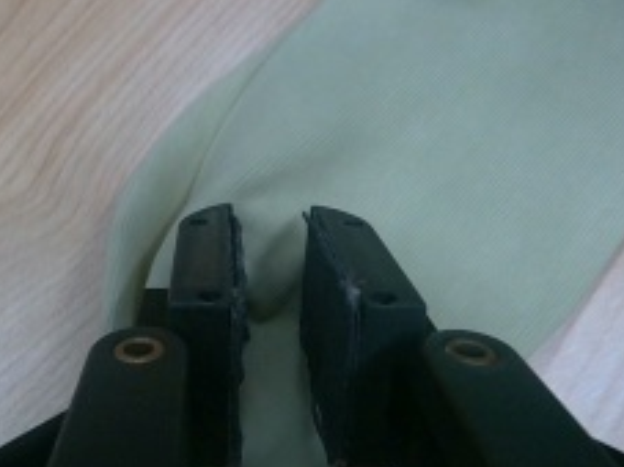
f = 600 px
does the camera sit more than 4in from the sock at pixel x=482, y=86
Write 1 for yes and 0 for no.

1

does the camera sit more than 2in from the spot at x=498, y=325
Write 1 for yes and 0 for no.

1

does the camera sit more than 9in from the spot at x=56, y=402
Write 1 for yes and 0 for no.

0

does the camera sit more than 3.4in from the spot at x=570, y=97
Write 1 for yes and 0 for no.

1

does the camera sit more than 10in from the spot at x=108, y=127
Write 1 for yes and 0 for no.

0

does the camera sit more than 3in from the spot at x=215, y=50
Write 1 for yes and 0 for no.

1

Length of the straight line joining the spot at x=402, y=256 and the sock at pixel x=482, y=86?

approximately 1.6in

